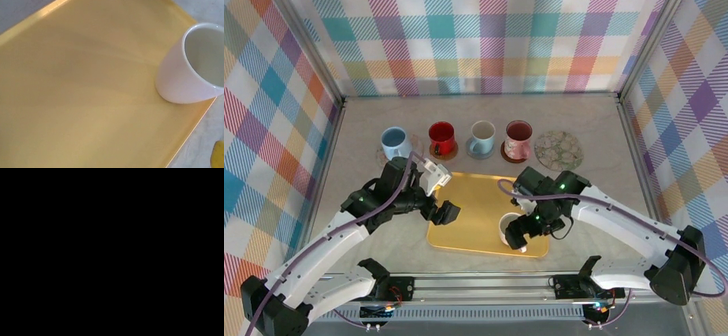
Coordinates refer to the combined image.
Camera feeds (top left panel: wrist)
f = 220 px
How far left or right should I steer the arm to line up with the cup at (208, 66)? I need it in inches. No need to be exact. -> 6 inches to the right
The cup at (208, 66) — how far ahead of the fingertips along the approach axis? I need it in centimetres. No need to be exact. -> 19 centimetres
